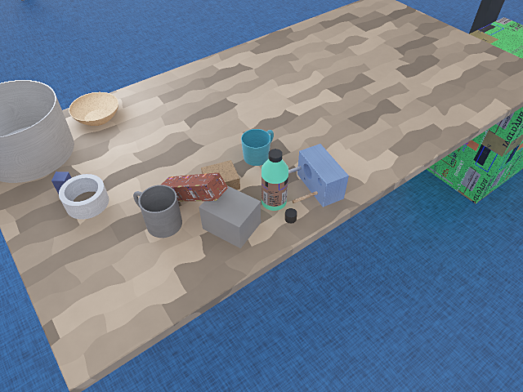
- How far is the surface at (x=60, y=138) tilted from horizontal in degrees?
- 89 deg
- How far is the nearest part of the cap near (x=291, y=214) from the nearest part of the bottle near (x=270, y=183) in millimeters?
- 23mm
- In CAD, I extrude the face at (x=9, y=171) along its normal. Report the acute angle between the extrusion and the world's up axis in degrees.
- 88 deg
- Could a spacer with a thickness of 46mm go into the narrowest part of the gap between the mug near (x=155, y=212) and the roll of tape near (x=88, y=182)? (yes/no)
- yes
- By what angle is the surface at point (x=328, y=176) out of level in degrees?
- 1 deg
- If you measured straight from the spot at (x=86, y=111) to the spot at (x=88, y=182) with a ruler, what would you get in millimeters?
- 325mm
